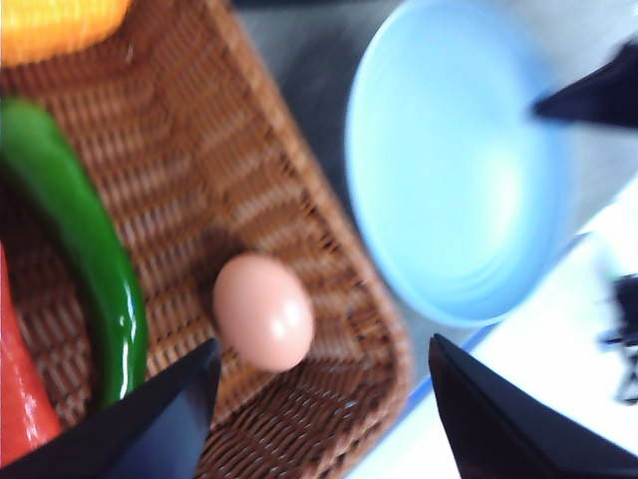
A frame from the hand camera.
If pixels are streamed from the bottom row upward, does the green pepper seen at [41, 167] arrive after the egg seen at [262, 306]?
yes
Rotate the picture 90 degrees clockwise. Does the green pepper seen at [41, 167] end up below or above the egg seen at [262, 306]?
above
